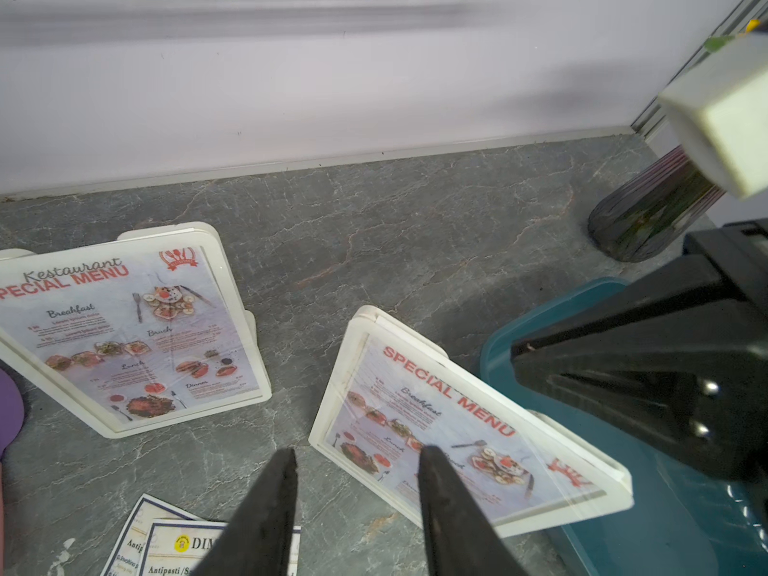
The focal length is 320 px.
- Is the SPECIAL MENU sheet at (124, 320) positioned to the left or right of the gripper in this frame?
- Left.
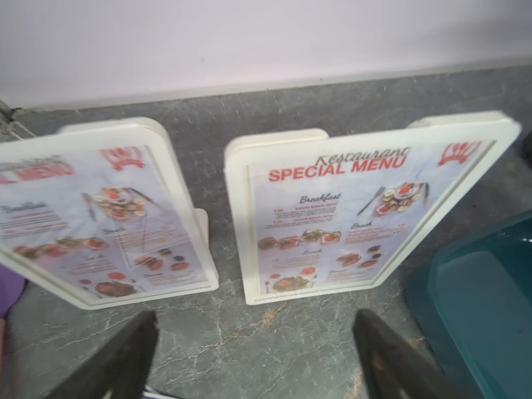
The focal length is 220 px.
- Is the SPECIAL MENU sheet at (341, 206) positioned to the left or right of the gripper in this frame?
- Right.
